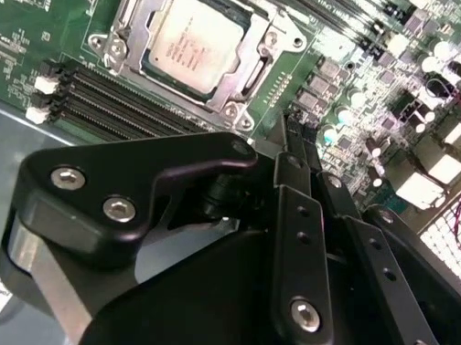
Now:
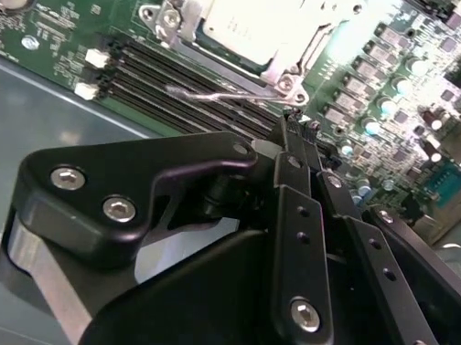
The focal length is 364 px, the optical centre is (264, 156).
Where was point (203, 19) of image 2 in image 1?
[148, 50]
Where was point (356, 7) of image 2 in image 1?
[296, 40]
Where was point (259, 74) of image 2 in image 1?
[205, 101]
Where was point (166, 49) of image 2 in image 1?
[115, 76]
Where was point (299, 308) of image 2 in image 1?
on the gripper
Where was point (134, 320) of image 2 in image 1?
on the gripper
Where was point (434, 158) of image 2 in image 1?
[375, 183]
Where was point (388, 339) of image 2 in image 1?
on the gripper
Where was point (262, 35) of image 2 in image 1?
[206, 65]
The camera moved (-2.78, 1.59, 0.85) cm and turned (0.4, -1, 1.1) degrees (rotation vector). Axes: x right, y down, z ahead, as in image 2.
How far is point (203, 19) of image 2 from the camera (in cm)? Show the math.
Match in image 1: (148, 50)
Lens distortion: small
With the camera's turn undone = (148, 50) rotated by (-0.4, 1, -1.1) degrees = (153, 55)
Disparity in x = 153 - 203 = -50 px
Pixels from centre = 153 - 264 = -111 px
Depth = (focal length * move right - pixels from centre * move ahead) / disparity = (364 * (-2.78) - (-111) * 0.85) / (-50) = (-1011.92 - (-94.35)) / (-50) = -917.57 / (-50) = 18.4 cm
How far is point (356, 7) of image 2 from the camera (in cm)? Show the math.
Match in image 1: (296, 40)
Lens distortion: small
With the camera's turn undone = (296, 40) rotated by (-0.4, 1, -1.1) degrees = (300, 42)
Disparity in x = 300 - 356 = -56 px
Pixels from centre = 300 - 264 = 36 px
Depth = (focal length * move right - pixels from centre * move ahead) / disparity = (364 * (-2.78) - 36 * 0.85) / (-56) = (-1011.92 - 30.6) / (-56) = -1042.52 / (-56) = 18.6 cm
